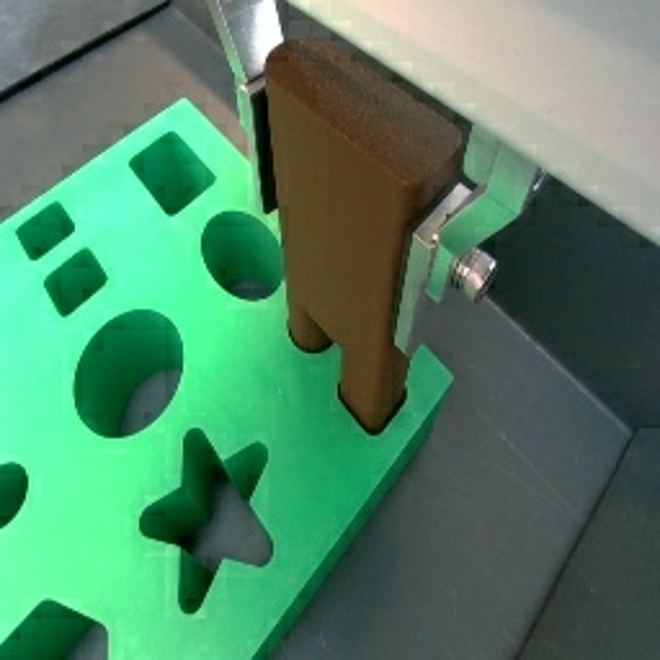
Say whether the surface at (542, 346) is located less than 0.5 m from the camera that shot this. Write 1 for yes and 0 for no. 1
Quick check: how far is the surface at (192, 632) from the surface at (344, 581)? 0.081 m
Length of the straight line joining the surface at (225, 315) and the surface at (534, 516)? 0.183 m
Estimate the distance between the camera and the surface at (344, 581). 0.202 m
